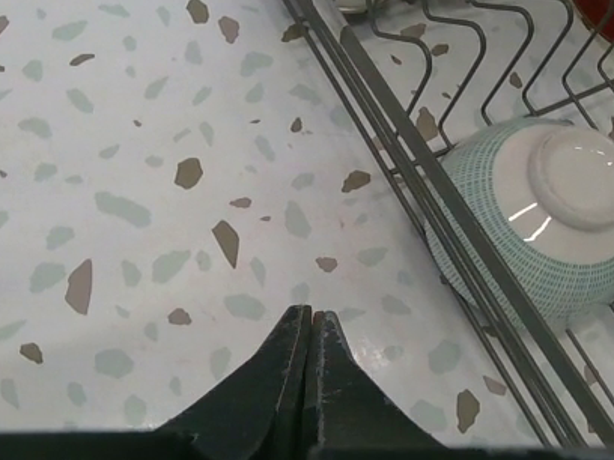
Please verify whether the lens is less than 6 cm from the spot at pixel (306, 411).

No.

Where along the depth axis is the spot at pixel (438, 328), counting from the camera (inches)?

Close to 11.8 in.

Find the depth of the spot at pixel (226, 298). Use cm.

I'd say 29.6 cm.

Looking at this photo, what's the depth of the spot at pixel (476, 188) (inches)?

Close to 10.2 in.

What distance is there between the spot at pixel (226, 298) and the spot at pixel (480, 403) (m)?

Estimated: 0.137 m.

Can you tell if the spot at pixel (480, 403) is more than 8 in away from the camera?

Yes.

